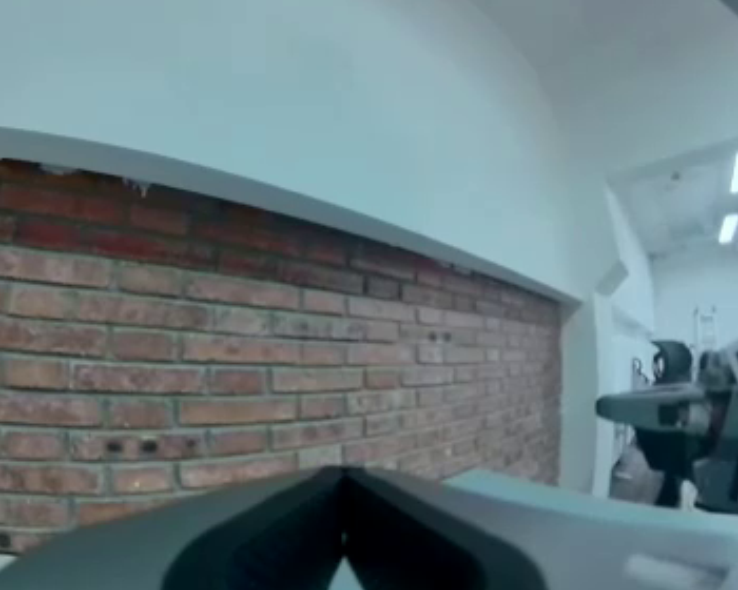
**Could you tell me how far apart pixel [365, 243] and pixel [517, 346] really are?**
The vector from pixel [365, 243] to pixel [517, 346] has a length of 84.6 centimetres.

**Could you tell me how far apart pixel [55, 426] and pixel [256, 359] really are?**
The vector from pixel [55, 426] to pixel [256, 359] has a length of 36.8 centimetres.

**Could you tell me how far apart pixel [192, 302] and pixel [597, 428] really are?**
The vector from pixel [192, 302] to pixel [597, 428] has a length of 189.3 centimetres.

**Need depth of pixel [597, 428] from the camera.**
From the lens, pixel [597, 428] is about 142.5 centimetres away.

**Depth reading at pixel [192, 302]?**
The depth of pixel [192, 302] is 51.7 centimetres.

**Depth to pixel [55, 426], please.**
From the lens, pixel [55, 426] is about 33.6 centimetres away.

